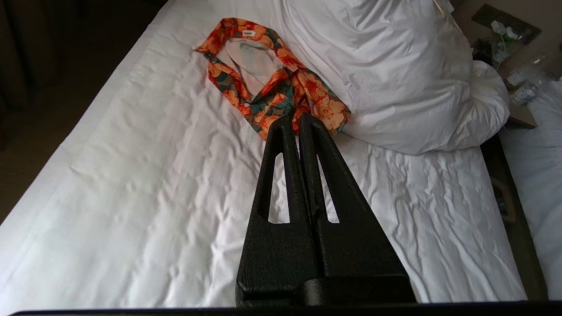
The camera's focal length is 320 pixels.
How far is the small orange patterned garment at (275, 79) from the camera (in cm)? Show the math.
Real size ≈ 20.8 cm
Edges: (241, 112), (297, 59)
Apparent size = √((297 − 241)² + (112 − 59)²) = 77 px
Distance from the camera = focal length × real size ÷ apparent size = 320 × 20.8 ÷ 77 = 86.4 cm
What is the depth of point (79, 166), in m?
0.638
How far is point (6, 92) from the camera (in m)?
1.181
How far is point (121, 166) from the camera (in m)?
0.663
